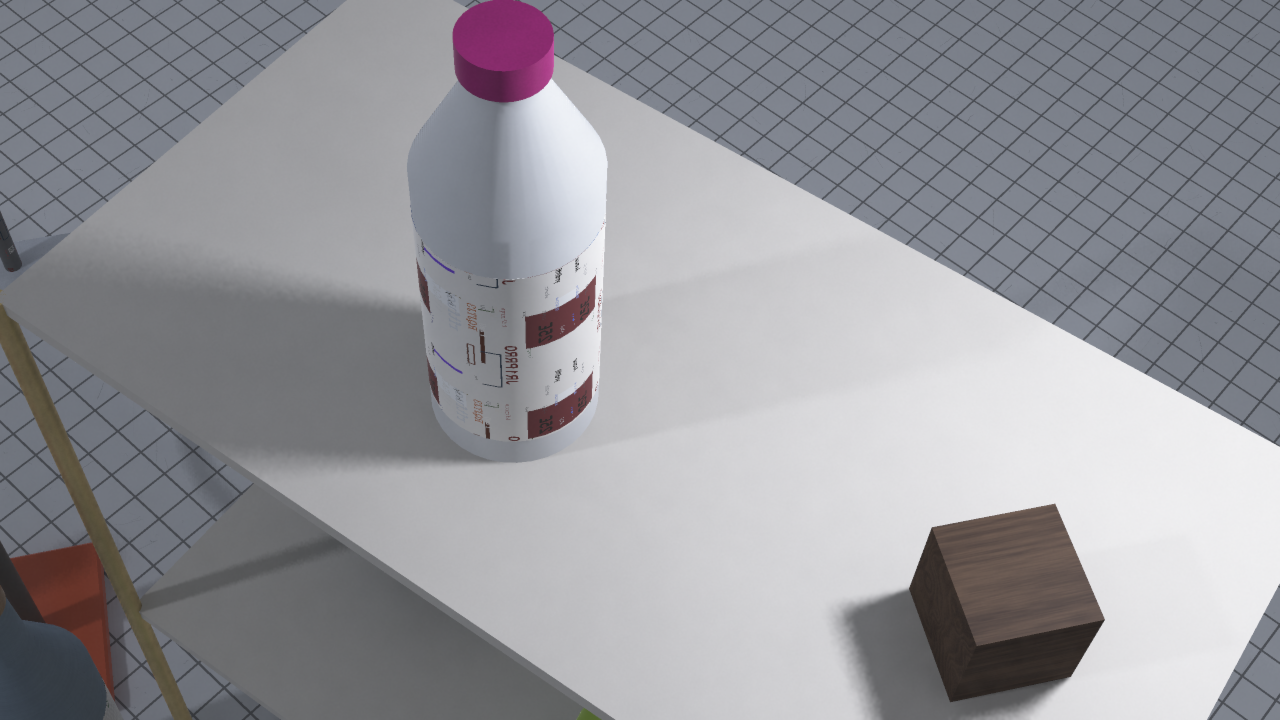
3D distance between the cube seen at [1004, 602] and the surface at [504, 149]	22.2 cm
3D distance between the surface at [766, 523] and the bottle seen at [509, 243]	16.3 cm
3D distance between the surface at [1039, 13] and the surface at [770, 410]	104.0 cm
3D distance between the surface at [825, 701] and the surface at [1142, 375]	19.6 cm
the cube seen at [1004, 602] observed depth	56.1 cm
